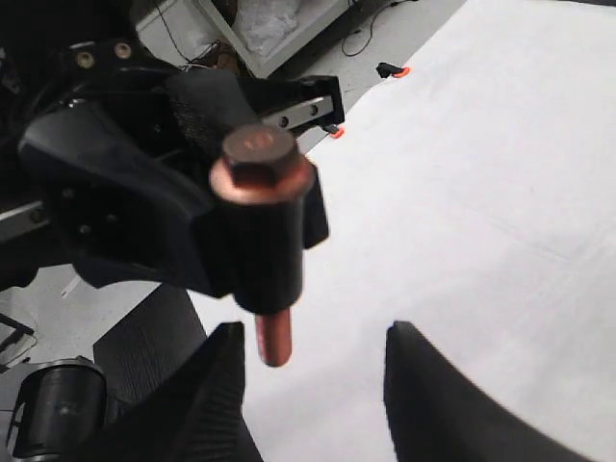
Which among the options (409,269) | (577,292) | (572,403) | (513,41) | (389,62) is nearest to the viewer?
(572,403)

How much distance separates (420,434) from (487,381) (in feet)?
1.06

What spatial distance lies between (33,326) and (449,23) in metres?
2.42

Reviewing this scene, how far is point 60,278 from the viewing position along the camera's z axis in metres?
2.47

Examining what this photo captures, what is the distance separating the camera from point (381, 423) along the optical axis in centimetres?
10.3

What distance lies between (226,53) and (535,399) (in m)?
2.11

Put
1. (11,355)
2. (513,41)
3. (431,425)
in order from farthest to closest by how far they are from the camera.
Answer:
(11,355), (513,41), (431,425)

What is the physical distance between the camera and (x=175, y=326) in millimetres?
601

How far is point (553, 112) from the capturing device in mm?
483

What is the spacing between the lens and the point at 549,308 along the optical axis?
37.1cm

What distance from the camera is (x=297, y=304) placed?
512 millimetres

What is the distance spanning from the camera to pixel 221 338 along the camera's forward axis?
0.343ft

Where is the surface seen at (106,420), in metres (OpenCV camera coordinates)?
(-0.177, 0.178, 0.407)

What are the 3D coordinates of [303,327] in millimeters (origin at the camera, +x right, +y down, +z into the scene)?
(-11, 120, 488)

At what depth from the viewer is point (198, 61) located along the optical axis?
2181mm

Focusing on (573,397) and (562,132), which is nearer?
(573,397)

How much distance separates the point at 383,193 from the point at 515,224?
0.15 m

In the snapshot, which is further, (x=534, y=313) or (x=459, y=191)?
(x=459, y=191)

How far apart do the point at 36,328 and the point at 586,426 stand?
8.326 ft

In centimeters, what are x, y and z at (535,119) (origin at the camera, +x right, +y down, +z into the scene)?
(22.8, -9.4, 49.0)

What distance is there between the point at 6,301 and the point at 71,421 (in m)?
2.76

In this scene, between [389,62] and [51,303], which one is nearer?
[389,62]

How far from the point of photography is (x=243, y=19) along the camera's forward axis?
215.5 cm
